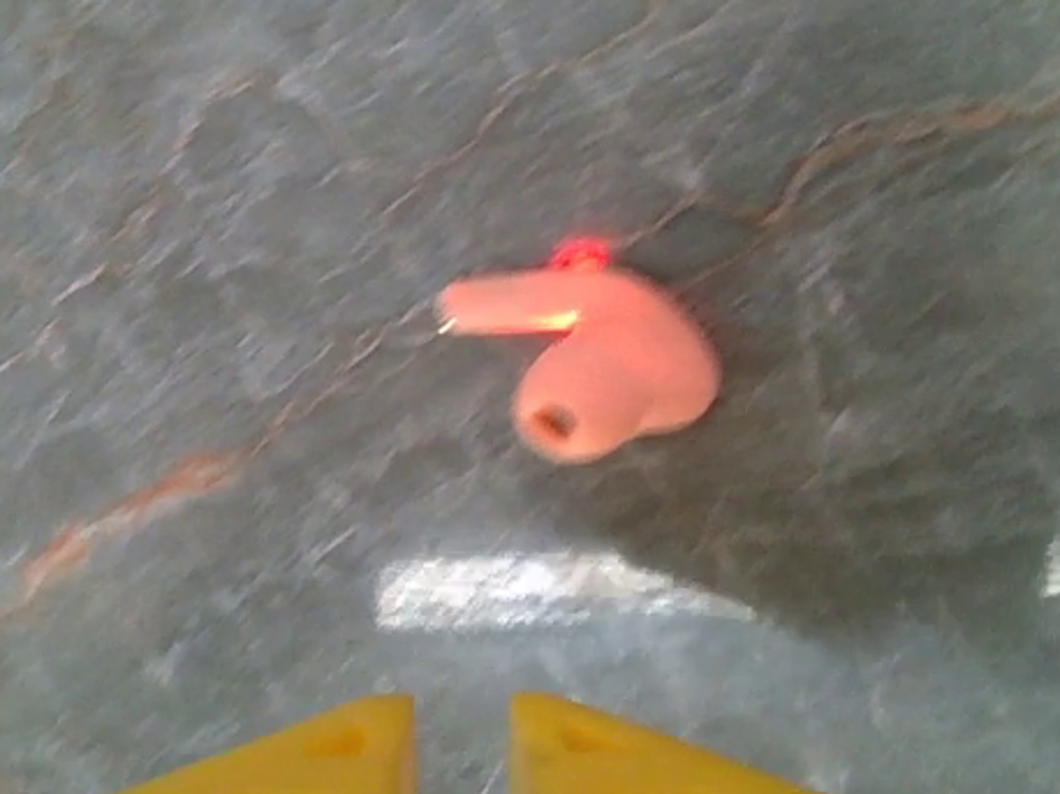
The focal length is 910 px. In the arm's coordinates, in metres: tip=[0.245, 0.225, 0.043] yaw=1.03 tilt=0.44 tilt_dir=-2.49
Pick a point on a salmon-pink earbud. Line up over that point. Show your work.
Salmon-pink earbud: pixel (628, 373)
Going straight down, the gripper lands at: (548, 611)
Gap right in the image ≈ 0.011 m
Gap up in the image ≈ 0.036 m
Image right, in the arm's axes = (cos(yaw), sin(yaw)) = (cos(1.03), sin(1.03)) = (0.515, 0.857)
Image up, in the arm's axes = (-sin(yaw), cos(yaw)) = (-0.857, 0.515)
Move = gap right × image right + gap up × image up = 0.011 × (0.515, 0.857) + 0.036 × (-0.857, 0.515) = (-0.025, 0.028) m
Target = tip + move = (0.245, 0.225) + (-0.025, 0.028) = (0.220, 0.253) m
Length of the move = √((-0.025)² + 0.028²) = 0.038 m
Lined up to begin with (within 0.02 m)? 0.038 ≥ 0.02, so no
